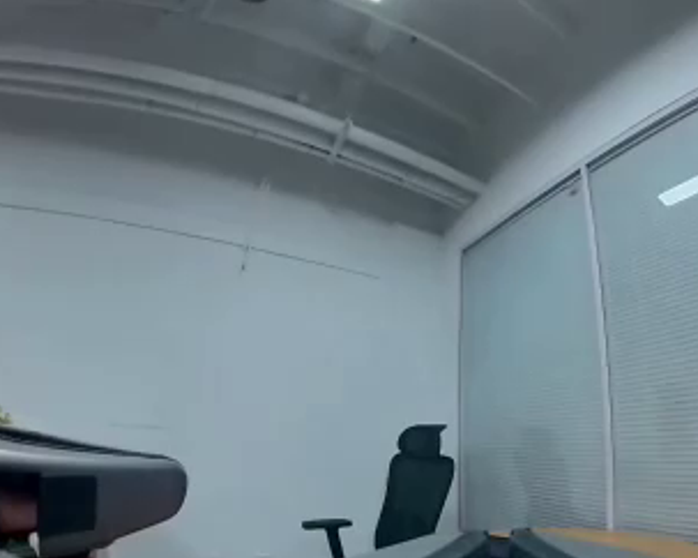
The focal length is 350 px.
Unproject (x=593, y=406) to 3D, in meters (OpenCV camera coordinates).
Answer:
(0.889, 0.463, 1.017)

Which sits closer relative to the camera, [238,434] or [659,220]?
[659,220]

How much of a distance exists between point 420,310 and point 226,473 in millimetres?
1524

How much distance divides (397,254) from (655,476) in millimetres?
2061

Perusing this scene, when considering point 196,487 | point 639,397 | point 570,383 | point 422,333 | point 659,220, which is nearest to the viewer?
point 639,397

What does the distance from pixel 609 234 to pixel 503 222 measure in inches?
31.34

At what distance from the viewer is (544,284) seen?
4.863 ft

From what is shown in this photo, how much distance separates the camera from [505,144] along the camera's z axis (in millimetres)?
2163

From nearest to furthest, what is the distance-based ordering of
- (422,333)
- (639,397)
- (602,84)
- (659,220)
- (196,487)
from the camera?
(639,397), (659,220), (602,84), (196,487), (422,333)

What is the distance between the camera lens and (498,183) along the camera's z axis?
2.118 m

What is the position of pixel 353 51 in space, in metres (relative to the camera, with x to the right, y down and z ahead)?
(-0.067, -1.499, 2.318)

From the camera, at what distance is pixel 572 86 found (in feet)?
5.428

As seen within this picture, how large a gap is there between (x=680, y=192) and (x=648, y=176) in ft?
0.601

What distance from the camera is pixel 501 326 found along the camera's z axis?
173.3 cm

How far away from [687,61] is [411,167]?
1627 mm

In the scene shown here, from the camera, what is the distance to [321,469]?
1854 mm

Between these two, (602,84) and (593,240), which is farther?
(602,84)

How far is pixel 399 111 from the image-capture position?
2.670m

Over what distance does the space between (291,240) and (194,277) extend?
60.0 cm

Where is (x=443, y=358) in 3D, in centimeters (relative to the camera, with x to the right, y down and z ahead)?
(57.5, 49.4, 212.5)

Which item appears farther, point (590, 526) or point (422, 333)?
point (422, 333)

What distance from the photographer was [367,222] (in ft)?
8.321

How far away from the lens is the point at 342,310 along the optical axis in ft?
7.360
